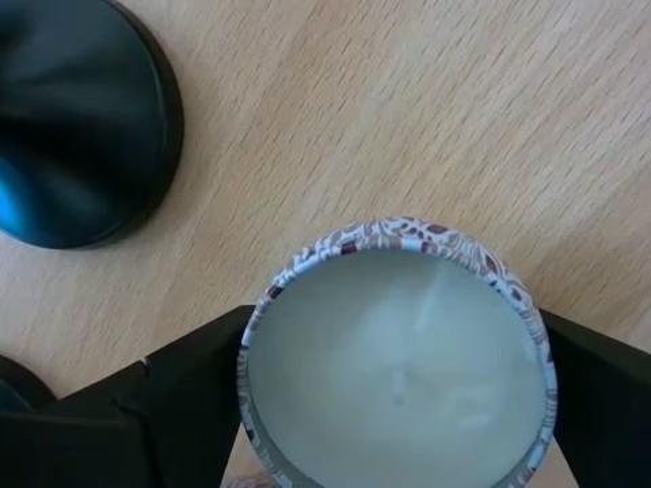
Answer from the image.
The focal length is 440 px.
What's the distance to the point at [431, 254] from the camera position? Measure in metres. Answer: About 0.077 m.
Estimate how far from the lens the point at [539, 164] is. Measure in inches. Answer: 4.2 in.
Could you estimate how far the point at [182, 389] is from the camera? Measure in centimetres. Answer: 7.1 cm, roughly.
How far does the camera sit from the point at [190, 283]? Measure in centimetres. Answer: That's 13.4 cm.
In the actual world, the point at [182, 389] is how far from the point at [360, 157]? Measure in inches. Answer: Roughly 2.9 in in a straight line.
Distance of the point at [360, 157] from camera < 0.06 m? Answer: No
